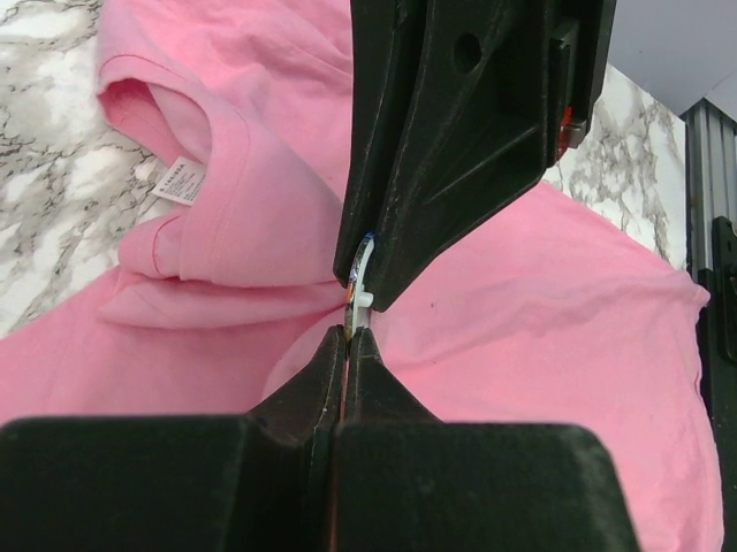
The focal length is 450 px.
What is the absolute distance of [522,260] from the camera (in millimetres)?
389

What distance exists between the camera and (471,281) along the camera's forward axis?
358 mm

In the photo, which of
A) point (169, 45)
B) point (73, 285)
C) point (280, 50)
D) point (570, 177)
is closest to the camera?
point (73, 285)

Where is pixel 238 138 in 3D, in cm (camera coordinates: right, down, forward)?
(-6.8, -7.3, 23.1)

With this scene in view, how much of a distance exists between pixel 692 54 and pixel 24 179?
0.763 metres

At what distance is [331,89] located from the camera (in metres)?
0.368

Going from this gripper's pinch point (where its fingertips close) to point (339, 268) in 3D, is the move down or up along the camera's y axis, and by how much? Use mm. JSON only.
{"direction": "up", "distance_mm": 23}

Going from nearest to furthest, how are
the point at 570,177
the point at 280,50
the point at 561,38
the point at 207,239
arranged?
the point at 561,38 → the point at 207,239 → the point at 280,50 → the point at 570,177

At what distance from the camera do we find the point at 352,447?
0.033m

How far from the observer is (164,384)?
9.63 inches

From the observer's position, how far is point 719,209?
22.67 inches

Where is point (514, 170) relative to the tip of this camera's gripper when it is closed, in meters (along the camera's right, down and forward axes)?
(0.057, -0.058, 0.011)

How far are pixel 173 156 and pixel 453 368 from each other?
23.9 centimetres

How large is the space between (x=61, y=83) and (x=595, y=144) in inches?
19.89

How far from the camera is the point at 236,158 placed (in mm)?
227

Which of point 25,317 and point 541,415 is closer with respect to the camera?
point 25,317

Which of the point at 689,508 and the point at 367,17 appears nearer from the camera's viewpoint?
the point at 367,17

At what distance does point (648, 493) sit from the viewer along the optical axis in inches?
14.21

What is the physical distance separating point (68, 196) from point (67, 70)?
0.091 metres

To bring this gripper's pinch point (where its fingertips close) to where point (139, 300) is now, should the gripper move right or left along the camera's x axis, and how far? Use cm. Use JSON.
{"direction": "left", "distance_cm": 11.9}

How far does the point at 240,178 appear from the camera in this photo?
22.5cm

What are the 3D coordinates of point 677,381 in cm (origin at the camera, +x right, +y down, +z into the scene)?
(28.8, 9.4, 42.0)

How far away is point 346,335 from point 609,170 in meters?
0.478

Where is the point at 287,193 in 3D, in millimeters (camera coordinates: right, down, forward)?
(-42, -43, 223)

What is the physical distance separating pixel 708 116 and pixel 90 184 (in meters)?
0.792

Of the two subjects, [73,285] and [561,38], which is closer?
[561,38]

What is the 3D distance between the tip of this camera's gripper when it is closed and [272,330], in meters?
0.142
